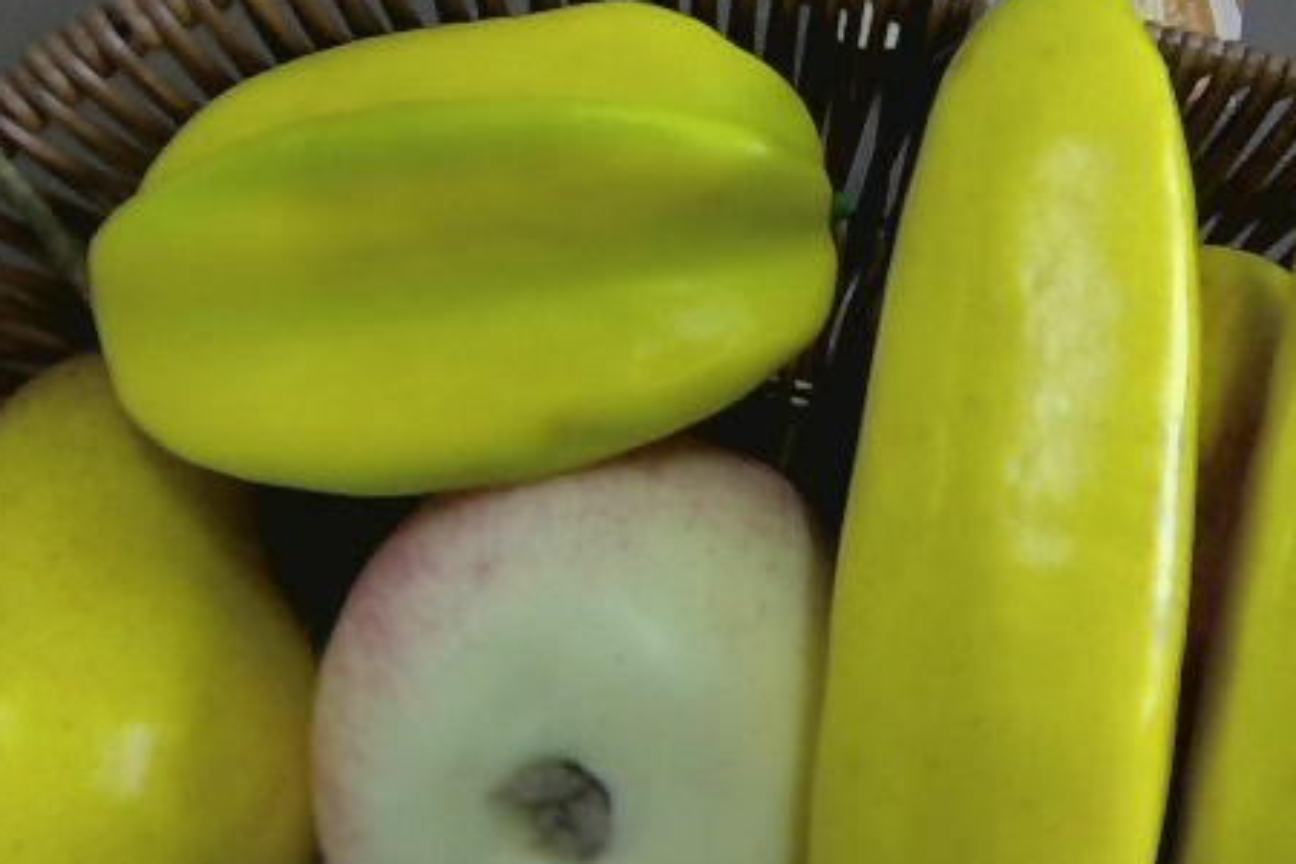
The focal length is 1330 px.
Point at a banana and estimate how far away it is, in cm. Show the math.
Pixel: (1015, 545)
Edge pixels: (857, 463), (1192, 500)
Apparent size = sqrt((1192 - 857)^2 + (500 - 463)^2) = 337 px
Actual size ≈ 3.6 cm
Depth = focal length * actual size / apparent size = 1330 * 3.6 / 337 = 14.2 cm
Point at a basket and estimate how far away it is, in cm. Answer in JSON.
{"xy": [1, 197], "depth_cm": 19.2}
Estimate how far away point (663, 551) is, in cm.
16.3
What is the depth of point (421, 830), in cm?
15.4
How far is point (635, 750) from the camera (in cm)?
15.4
